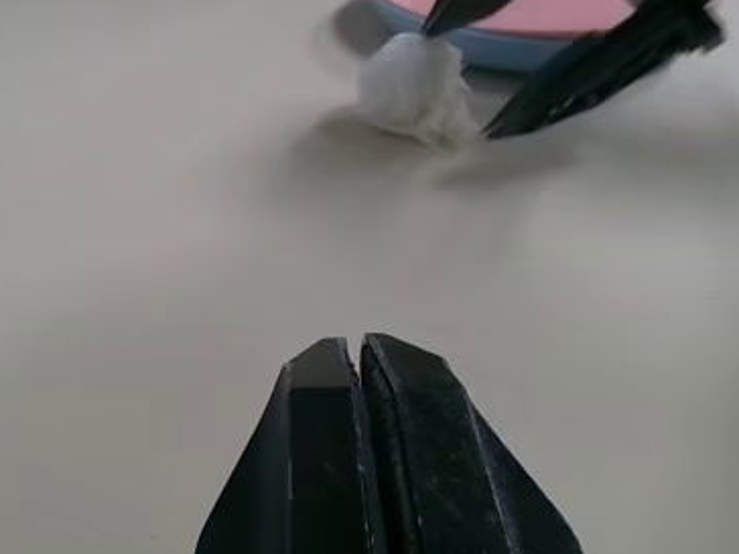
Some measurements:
The surface at (362,220) has a depth from the camera of 0.287 m.
The 3D distance between the small crumpled white paper wad @ (413,88) and the surface at (449,268) comes to 0.096 m.
The range from the camera to the small crumpled white paper wad @ (413,88) is 0.327 m.
Taking depth into account, the surface at (506,287) and the surface at (425,435) are 0.192 m apart.
Of the two, the surface at (356,506) and the surface at (506,287), the farther is the surface at (506,287).
Straight-line distance, the surface at (400,120) to the surface at (522,157): 0.052 m.
